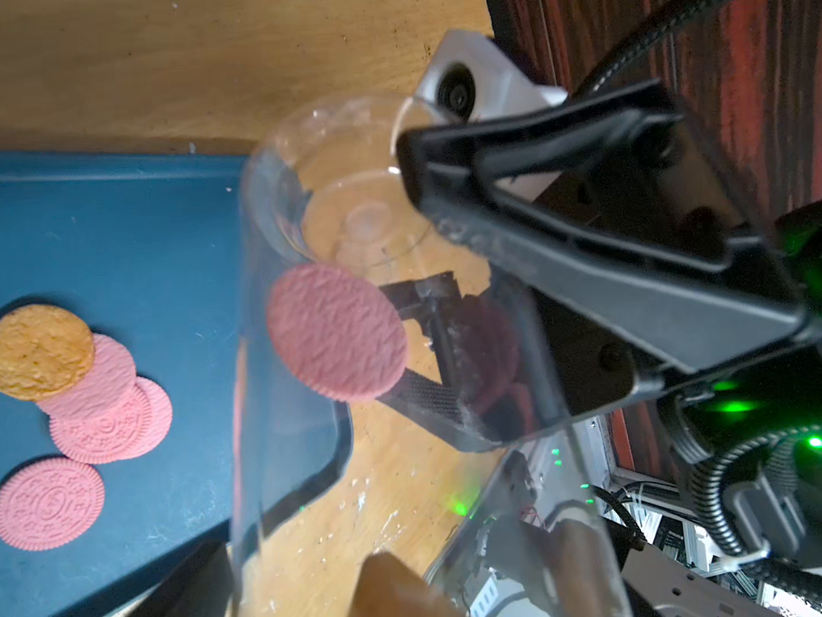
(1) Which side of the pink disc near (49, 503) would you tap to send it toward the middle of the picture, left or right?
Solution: left
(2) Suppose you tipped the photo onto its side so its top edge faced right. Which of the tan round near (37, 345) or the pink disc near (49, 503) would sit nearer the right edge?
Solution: the tan round
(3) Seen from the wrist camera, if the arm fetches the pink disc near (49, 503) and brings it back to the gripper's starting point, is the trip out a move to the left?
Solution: yes
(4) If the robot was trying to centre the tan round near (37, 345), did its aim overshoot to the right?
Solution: yes
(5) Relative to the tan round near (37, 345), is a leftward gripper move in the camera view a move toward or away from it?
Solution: toward
